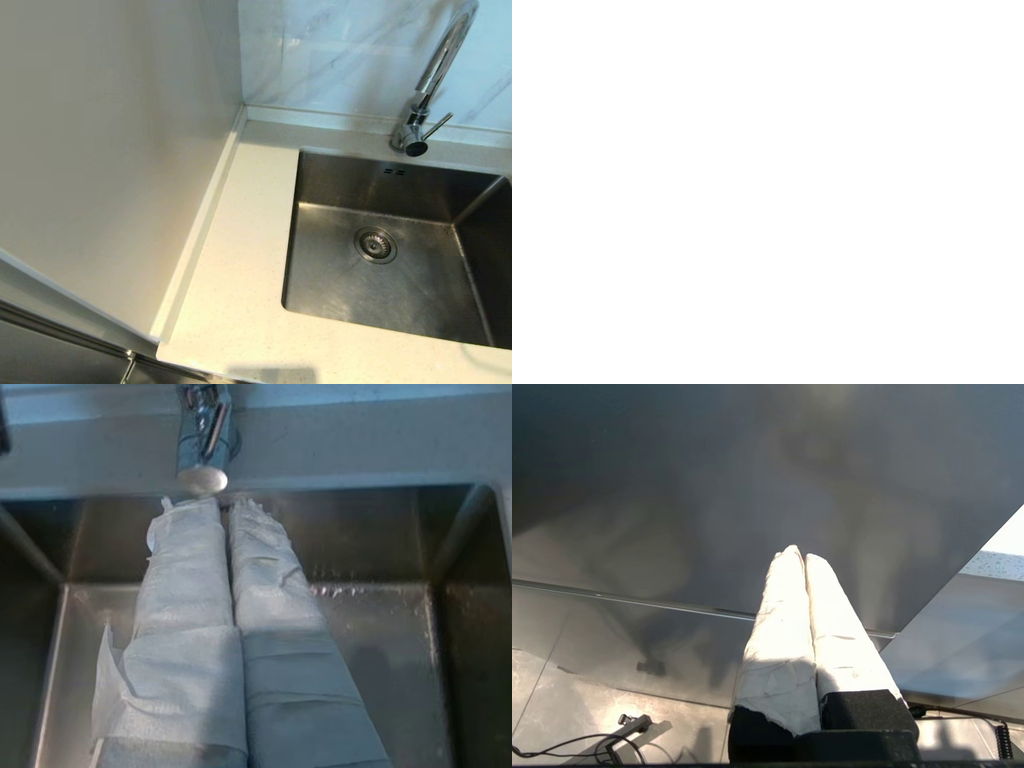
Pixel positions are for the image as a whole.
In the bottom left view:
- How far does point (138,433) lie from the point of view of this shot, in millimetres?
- 583 millimetres
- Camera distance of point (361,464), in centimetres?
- 55.1 centimetres
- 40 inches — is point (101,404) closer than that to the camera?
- Yes
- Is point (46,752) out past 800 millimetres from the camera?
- No
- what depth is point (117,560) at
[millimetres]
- 693 millimetres
